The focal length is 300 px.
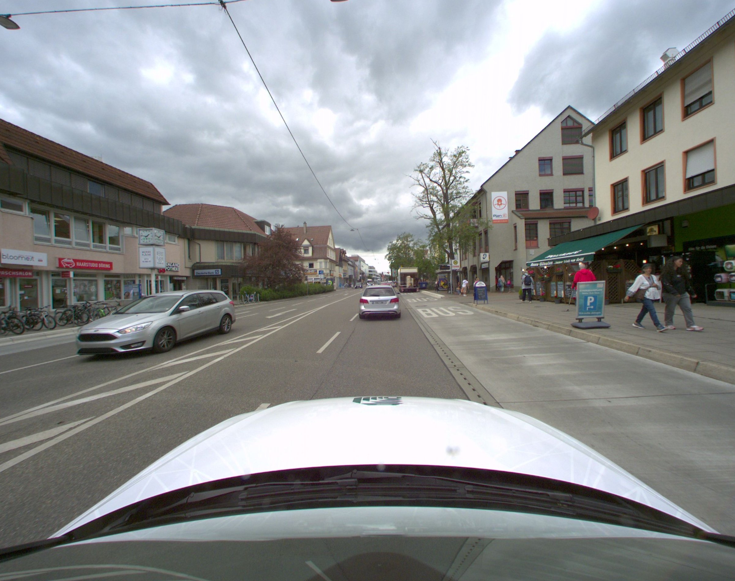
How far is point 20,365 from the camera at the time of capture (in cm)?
663

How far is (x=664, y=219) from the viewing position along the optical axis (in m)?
12.6

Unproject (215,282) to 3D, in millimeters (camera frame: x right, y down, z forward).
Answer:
(-19882, -1011, 39300)

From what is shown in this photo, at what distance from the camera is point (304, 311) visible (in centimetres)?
1646

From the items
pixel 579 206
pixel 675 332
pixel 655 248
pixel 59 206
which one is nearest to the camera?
pixel 675 332

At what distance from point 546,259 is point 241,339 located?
1508cm

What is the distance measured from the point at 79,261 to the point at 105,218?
12.0 ft

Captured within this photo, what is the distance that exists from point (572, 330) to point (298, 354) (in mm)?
6645

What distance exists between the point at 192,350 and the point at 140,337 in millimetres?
1135

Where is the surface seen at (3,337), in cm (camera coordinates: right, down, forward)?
(-1401, 179, 1178)

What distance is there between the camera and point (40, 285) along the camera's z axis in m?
19.7

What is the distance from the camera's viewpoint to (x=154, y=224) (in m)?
27.3

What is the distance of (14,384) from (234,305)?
5.55 meters

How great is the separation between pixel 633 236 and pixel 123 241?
34875 mm

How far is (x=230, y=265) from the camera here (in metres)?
33.6

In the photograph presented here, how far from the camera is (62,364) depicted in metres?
6.54

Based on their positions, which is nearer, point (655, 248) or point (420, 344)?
point (420, 344)

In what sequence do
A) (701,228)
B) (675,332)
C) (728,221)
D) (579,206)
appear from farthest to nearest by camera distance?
(579,206)
(701,228)
(728,221)
(675,332)

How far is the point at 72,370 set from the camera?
5888 mm

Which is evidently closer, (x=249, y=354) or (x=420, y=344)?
(x=249, y=354)

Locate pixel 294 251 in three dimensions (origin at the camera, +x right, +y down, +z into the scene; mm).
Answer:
(-8914, -4631, 36208)

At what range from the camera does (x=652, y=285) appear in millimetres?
6735
